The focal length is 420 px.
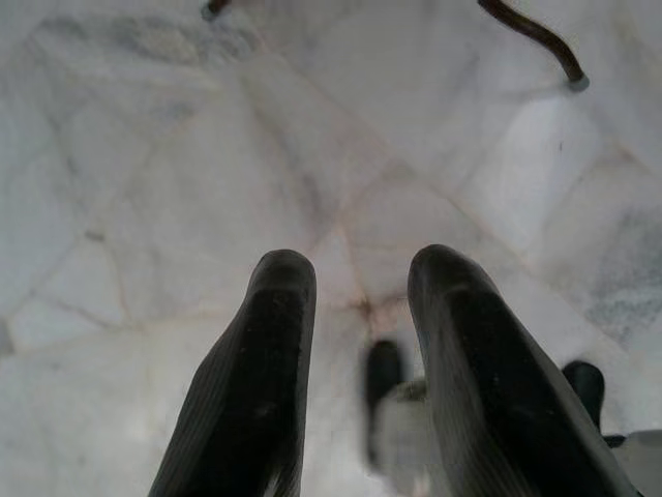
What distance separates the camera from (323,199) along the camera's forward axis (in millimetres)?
678

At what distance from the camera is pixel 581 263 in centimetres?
65.3

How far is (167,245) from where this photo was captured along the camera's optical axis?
685 millimetres

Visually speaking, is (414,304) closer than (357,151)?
Yes

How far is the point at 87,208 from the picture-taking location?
70.3 cm

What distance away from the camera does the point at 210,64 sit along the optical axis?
2.345 feet

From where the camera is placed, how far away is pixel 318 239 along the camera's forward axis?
67.3 centimetres

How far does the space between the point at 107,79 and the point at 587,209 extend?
855mm

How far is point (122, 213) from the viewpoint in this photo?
0.697 meters

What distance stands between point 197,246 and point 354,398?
13.73 inches

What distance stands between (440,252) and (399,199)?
1.909 ft

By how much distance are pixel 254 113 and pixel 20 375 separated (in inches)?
22.80

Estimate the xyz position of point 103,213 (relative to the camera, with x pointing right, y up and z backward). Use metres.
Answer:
(-0.392, 0.057, -0.700)

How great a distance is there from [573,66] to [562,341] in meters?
0.419

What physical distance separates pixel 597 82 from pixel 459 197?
29.5 cm

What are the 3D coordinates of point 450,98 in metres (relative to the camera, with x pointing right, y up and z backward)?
(0.188, 0.244, -0.686)

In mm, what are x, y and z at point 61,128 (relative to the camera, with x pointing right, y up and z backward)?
(-496, 214, -748)

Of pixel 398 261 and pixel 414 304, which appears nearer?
pixel 414 304

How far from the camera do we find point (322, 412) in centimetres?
64.7

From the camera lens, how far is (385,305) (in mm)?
659

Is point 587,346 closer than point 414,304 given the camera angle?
No
